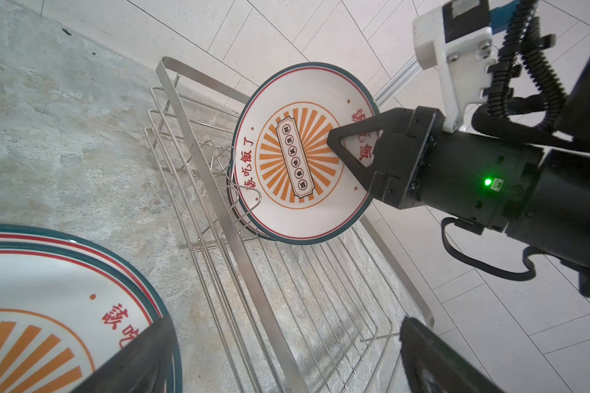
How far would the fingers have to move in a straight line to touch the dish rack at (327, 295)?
That's about 13.0 inches.
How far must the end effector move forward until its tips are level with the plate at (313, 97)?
8.9 inches ahead.
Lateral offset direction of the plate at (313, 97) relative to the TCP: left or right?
That's right.
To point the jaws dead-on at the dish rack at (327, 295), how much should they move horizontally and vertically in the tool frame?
The gripper should go 2.9 inches right and 9.2 inches down.
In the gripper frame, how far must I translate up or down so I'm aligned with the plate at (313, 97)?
2.2 inches up in the wrist view.
